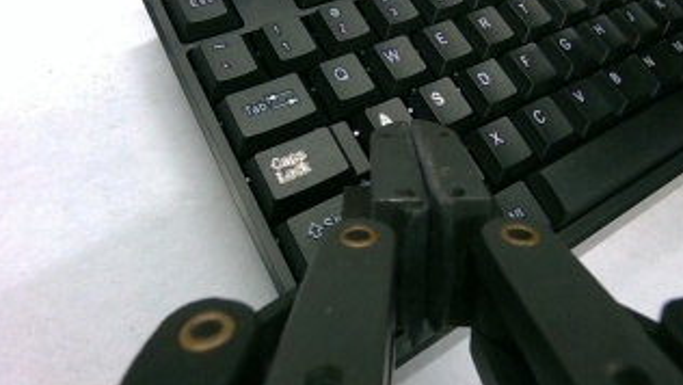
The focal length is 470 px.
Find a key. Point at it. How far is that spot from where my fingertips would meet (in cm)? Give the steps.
Where the fingertips would meet: at (411, 159), depth ~ 11.4 cm
Key: at (269, 111), depth ~ 12.9 cm
Forward = object depth - fingertip depth = 12.9 - 11.4 = 1.5 cm
Right of the fingertips ~ -3.8 cm
Down from the fingertips ~ -1.2 cm
Total distance = sqrt(forward**2 + right**2 + down**2) = sqrt(1.5**2 + (-3.8)**2 + (-1.2)**2) = 4.3 cm
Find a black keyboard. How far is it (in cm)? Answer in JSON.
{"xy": [500, 22], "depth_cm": 16.3}
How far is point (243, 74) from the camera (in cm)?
13.3
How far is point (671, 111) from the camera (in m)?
0.163
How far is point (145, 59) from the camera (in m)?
0.153
